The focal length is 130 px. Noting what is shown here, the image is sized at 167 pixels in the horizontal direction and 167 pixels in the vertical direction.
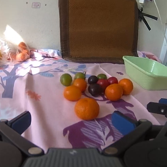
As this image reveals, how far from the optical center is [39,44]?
0.501m

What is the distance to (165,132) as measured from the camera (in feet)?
0.224

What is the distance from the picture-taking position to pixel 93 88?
27.0 centimetres

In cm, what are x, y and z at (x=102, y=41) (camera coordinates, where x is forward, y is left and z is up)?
(55.0, -8.7, 18.5)

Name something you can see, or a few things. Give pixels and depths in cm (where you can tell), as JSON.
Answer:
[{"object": "empty light green tub", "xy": [150, 72]}, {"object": "brown woven mat", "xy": [98, 27], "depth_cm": 51.8}]

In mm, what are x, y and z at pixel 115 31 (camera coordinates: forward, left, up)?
(542, -151, 238)

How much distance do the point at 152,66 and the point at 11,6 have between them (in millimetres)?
608

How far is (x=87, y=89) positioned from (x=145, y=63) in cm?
29.7

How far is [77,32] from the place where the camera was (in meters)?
0.506

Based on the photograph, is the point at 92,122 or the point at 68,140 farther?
the point at 92,122

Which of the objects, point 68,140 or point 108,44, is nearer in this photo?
point 68,140

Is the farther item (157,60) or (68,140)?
(157,60)

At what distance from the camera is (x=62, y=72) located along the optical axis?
0.364 m

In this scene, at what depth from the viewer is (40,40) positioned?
0.494 meters

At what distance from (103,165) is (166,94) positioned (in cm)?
37.0

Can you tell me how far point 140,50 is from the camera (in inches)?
26.06

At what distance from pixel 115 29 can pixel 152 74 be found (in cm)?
33.2

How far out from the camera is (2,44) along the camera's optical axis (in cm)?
33.6
